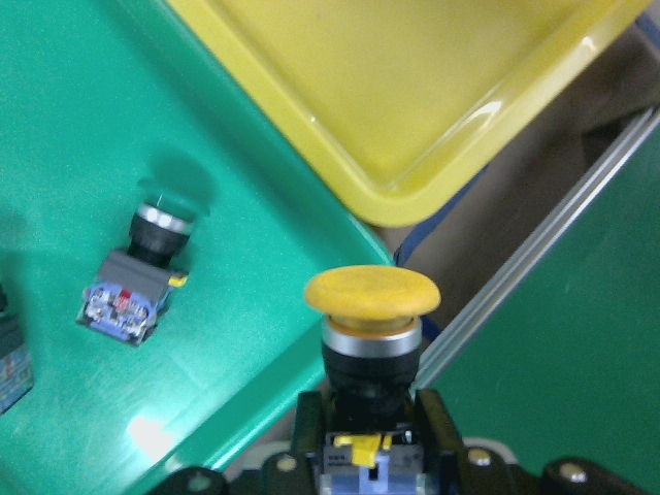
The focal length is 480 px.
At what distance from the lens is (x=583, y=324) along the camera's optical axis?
23.8cm

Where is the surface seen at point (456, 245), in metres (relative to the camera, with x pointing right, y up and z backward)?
(0.074, -0.001, -0.294)

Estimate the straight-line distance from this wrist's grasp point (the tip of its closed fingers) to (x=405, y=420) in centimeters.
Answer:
2.3

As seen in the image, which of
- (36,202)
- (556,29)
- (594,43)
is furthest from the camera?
(556,29)

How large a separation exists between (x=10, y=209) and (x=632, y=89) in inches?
15.09

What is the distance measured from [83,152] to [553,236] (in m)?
0.25

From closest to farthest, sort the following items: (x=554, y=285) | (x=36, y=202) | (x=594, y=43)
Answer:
(x=554, y=285)
(x=36, y=202)
(x=594, y=43)

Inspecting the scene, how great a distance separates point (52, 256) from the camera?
257mm

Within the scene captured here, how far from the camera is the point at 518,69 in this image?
0.974 ft

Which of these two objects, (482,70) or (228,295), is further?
(482,70)

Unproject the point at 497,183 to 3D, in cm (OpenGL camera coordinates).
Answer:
(10.1, 3.8, -29.8)

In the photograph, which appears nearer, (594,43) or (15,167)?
(15,167)

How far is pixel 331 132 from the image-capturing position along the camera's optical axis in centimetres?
27.9

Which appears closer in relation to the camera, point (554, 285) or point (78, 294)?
point (554, 285)

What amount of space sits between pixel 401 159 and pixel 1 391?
9.81 inches

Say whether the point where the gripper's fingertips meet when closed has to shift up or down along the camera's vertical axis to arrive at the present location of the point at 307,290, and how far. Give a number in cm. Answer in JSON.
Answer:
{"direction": "up", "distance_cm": 4.6}

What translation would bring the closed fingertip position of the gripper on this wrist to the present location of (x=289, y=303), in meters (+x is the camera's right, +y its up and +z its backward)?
(-0.038, 0.026, -0.117)

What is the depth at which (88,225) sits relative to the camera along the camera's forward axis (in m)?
0.26

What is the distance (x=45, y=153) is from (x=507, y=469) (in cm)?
26.5

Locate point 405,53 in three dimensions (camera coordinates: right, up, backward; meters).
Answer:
(0.042, 0.115, -0.286)

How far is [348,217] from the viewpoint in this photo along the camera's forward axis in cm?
25.0

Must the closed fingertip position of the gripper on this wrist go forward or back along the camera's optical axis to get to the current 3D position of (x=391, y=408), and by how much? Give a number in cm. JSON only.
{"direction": "back", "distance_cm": 2.3}

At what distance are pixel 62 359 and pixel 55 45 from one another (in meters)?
0.17

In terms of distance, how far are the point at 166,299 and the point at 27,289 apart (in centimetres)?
7.5

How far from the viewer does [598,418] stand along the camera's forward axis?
24.3 centimetres

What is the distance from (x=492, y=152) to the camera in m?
0.26

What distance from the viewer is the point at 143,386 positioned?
265 mm
